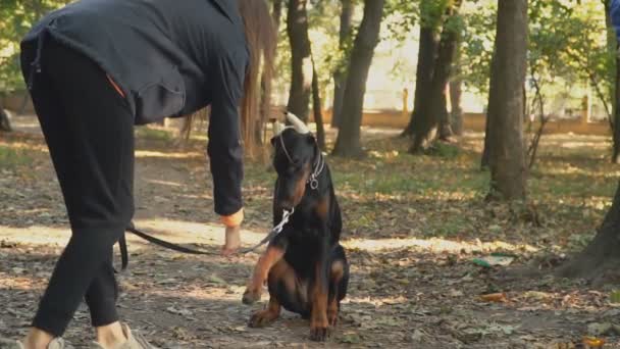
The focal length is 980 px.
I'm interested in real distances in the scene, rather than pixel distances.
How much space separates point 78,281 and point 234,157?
2.71ft

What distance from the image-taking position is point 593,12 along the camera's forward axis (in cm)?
2270

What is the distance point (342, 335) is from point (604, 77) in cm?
1729

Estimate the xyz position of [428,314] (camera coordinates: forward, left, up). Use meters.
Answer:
(6.68, -0.81, -0.95)

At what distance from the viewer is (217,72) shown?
4070mm

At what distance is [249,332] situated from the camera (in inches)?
232

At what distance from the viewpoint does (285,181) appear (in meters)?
5.50

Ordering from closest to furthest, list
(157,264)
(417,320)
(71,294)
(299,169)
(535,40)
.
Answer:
(71,294) < (299,169) < (417,320) < (157,264) < (535,40)

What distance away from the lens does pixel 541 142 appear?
32812 mm

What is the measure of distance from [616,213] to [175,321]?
10.9 feet

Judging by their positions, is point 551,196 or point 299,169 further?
point 551,196

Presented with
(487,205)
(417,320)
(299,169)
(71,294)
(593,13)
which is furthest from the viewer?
(593,13)

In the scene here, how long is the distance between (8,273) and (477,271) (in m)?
3.76

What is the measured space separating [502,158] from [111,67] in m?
9.43

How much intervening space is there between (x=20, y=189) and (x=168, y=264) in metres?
6.17

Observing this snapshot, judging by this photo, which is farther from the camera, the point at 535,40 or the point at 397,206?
the point at 535,40

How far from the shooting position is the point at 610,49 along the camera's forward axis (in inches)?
786

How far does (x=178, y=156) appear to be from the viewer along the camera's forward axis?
23.3 meters

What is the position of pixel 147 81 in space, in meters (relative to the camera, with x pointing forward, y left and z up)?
(3.93, 0.65, 0.37)

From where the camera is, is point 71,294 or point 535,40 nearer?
point 71,294

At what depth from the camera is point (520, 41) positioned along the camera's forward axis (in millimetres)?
12414

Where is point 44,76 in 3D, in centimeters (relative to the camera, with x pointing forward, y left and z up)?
(389, 105, 39)

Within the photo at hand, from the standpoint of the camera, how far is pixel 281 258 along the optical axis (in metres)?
5.86
